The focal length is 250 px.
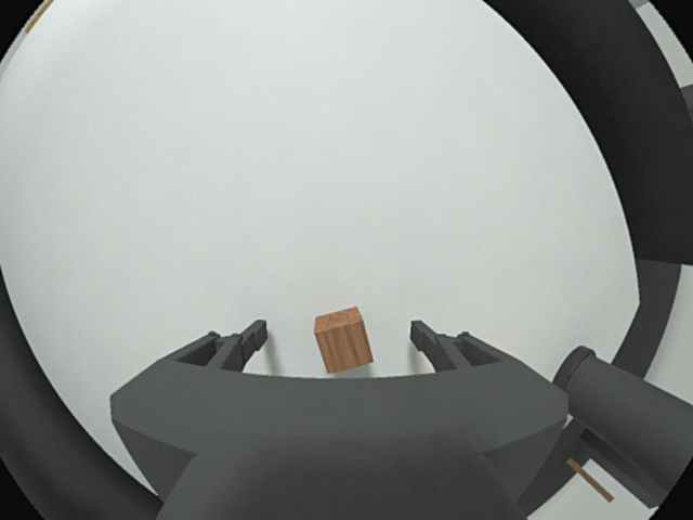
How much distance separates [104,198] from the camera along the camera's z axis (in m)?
0.142

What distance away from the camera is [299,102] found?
152mm

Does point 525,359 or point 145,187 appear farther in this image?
point 525,359

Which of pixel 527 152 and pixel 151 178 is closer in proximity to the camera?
pixel 151 178

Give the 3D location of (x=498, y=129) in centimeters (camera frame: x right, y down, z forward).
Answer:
(13.2, -11.3, 16.6)

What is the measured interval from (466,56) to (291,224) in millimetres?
223

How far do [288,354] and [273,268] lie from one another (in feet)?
0.211

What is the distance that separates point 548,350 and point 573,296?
66 millimetres

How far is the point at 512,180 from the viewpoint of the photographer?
6.74 inches

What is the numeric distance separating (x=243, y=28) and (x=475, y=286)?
11.87 inches

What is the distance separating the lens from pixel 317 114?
0.154 metres

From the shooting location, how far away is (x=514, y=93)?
0.164m

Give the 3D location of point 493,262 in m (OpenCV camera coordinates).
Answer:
(0.118, 0.002, 0.176)

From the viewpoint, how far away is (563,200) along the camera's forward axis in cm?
17.9

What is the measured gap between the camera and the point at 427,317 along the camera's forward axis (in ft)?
0.572

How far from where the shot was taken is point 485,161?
168mm

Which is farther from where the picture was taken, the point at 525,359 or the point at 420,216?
the point at 525,359
